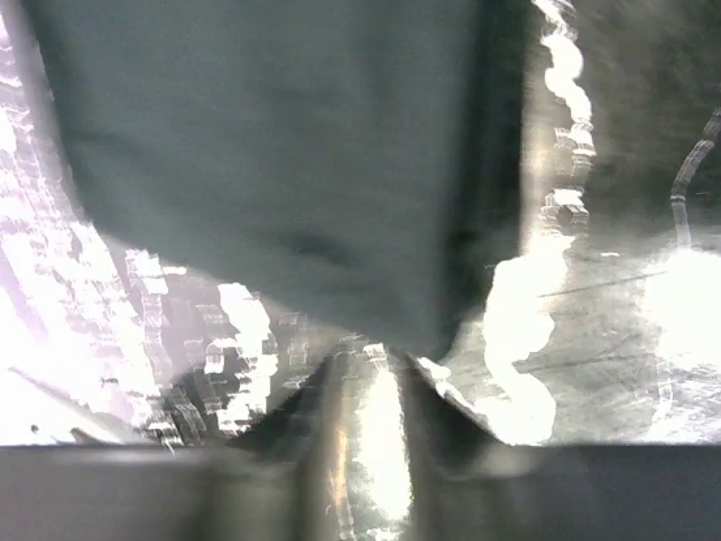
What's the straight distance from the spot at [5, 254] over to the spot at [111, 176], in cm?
26.8cm
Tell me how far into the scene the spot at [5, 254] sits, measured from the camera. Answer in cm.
52.2cm
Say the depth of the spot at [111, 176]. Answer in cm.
34.4cm
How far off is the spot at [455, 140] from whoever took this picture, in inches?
7.5in
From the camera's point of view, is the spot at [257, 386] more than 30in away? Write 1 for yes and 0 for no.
0
